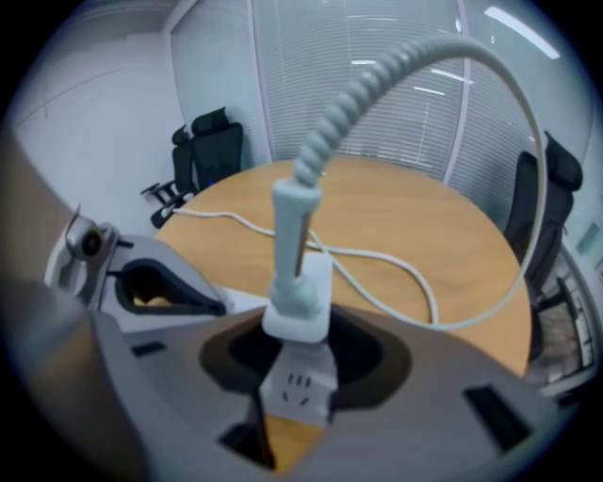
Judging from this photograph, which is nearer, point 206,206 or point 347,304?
point 347,304

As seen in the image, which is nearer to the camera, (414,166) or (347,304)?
(347,304)

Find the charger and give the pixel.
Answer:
(300, 299)

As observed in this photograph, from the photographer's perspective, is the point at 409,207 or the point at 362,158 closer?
the point at 409,207

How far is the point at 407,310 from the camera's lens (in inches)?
5.09

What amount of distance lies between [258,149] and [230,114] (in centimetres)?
37.9

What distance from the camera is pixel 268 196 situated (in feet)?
1.187

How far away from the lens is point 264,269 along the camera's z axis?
185mm

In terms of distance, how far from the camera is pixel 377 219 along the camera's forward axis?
255mm

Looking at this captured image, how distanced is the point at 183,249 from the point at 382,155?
0.883m

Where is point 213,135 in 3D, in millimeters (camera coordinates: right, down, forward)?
(-686, -773, 818)

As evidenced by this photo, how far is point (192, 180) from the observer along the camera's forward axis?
1.123 metres

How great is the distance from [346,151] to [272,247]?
748 millimetres

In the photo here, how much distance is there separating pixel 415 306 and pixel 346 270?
0.317 feet

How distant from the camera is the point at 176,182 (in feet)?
3.856

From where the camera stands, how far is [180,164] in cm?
106.4

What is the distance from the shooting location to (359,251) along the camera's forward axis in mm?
192

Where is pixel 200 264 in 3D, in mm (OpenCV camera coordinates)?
(-171, 44, 200)
